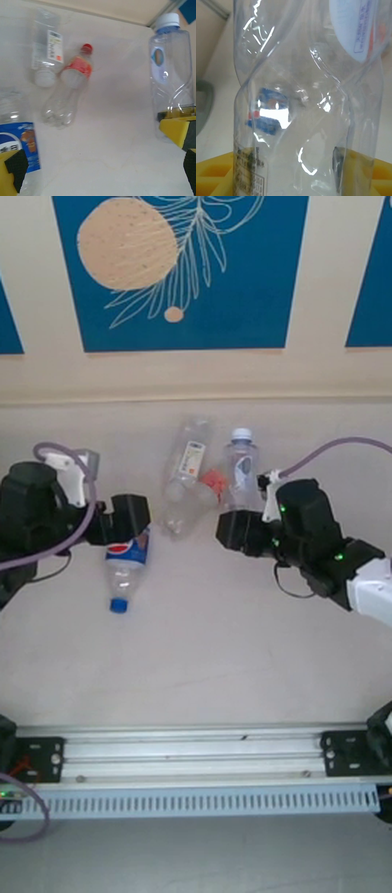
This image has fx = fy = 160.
the red-label bottle seen at (69, 87) lateral position vs fingertips - 0.080 m to the left.
the red-label bottle seen at (69, 87) depth - 0.378 m.
